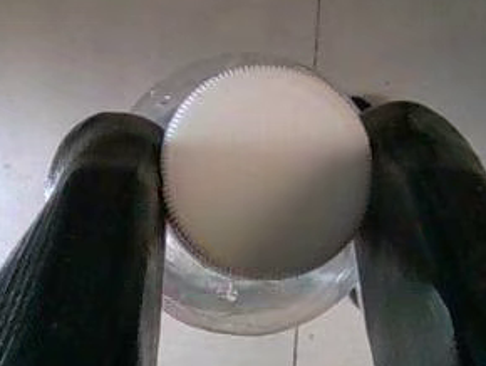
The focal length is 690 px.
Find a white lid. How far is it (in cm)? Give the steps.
Location: (265, 160)
Edge pixels: (265, 66), (265, 277)
Size in the image = 277 - 66 = 211 px
Real size ≈ 2.7 cm
Distance = focal length * real size / size in the image = 690 * 2.7 / 211 = 8.8 cm
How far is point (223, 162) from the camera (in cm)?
8.8
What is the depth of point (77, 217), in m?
0.069
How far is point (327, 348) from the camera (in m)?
0.641
